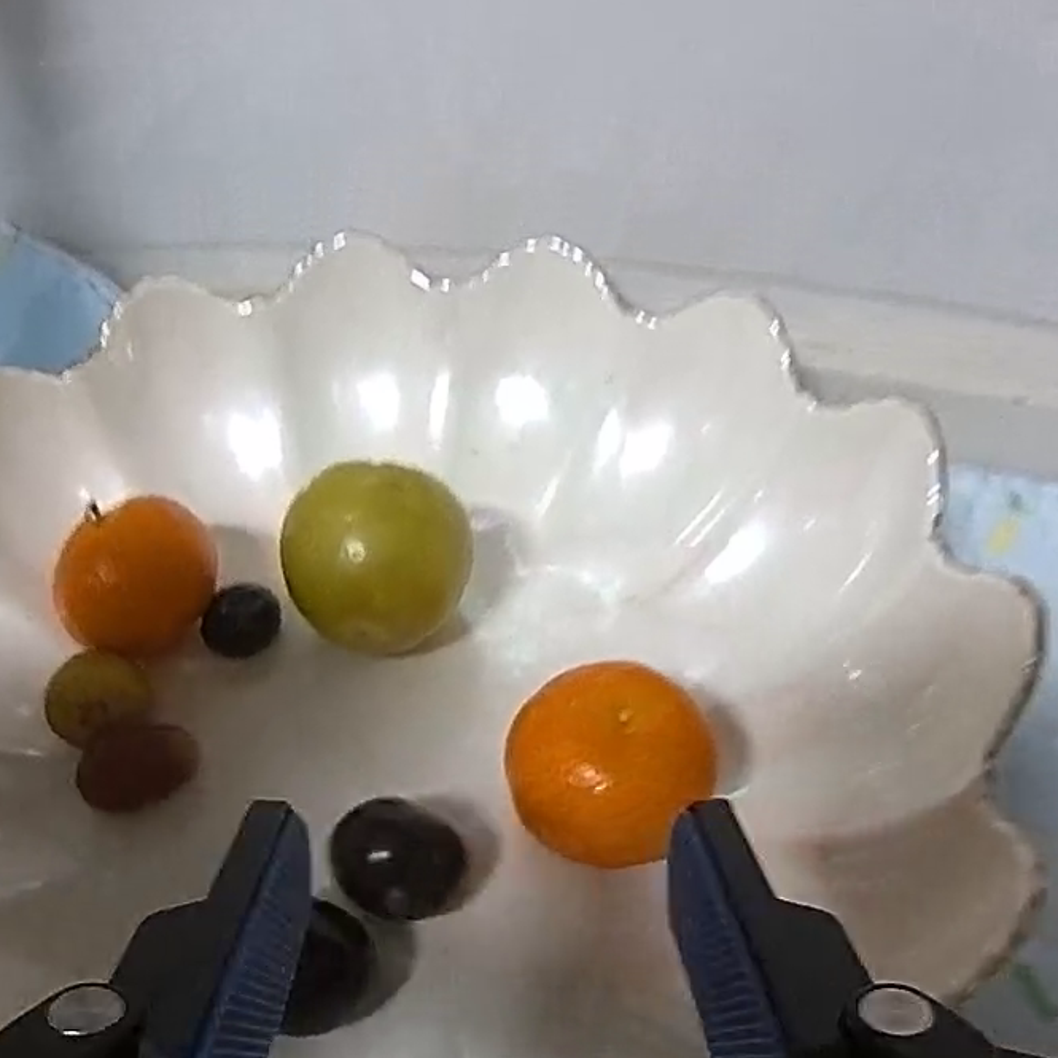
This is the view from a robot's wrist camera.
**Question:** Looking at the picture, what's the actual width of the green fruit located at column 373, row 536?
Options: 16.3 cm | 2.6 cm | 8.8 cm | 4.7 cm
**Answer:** 4.7 cm

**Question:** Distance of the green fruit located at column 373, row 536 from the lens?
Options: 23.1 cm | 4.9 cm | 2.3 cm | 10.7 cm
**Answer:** 23.1 cm

